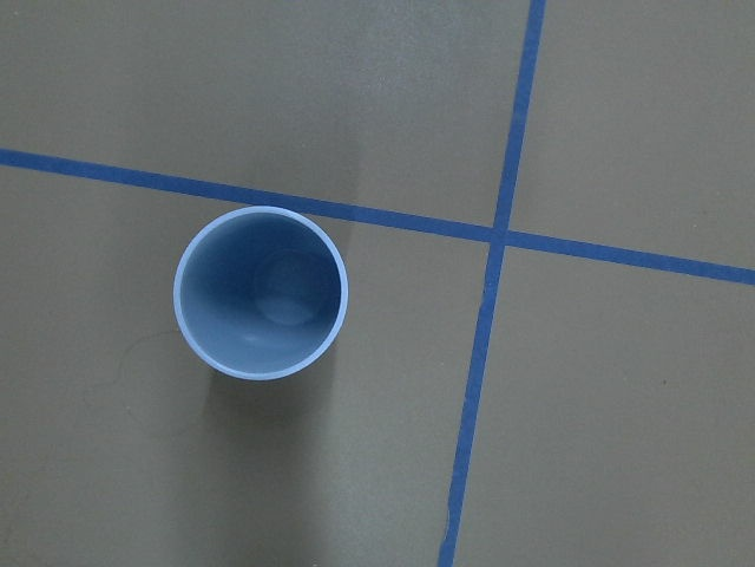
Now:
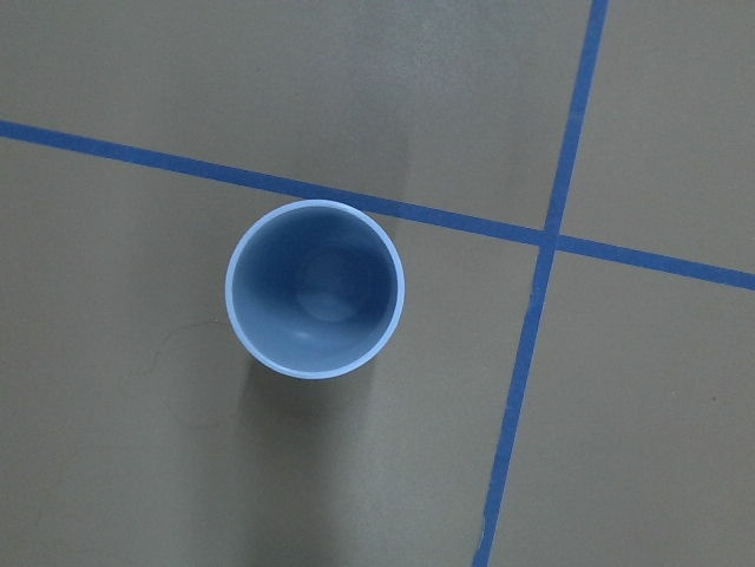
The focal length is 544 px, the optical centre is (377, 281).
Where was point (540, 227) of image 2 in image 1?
[490, 224]
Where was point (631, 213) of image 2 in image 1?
[576, 207]
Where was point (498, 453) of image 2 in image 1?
[459, 445]
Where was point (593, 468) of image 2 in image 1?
[552, 455]
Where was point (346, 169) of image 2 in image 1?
[299, 176]
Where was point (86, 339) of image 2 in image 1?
[49, 353]
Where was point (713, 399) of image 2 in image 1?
[663, 383]
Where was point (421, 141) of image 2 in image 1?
[371, 145]
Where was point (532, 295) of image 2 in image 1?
[485, 291]
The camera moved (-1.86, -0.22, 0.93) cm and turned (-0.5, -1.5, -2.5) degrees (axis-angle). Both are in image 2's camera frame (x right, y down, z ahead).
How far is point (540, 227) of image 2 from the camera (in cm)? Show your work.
Same point in image 1: (490, 224)
Lens distortion: small
Corrected for the turn = (490, 224) rotated by (0.5, 1.5, 2.5) degrees = (508, 224)
Disparity in x = 508 - 540 = -32 px
Pixels from centre = 508 - 377 = 131 px
Depth = (focal length * move right - pixels from centre * move ahead) / disparity = (544 * (-1.86) - 131 * 0.93) / (-32) = (-1011.84 - 121.83) / (-32) = -1133.67 / (-32) = 35.4 cm
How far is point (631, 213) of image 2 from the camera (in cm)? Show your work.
Same point in image 1: (576, 207)
Lens distortion: small
Corrected for the turn = (576, 207) rotated by (0.5, 1.5, 2.5) degrees = (596, 211)
Disparity in x = 596 - 631 = -35 px
Pixels from centre = 596 - 377 = 219 px
Depth = (focal length * move right - pixels from centre * move ahead) / disparity = (544 * (-1.86) - 219 * 0.93) / (-35) = (-1011.84 - 203.67) / (-35) = -1215.51 / (-35) = 34.7 cm
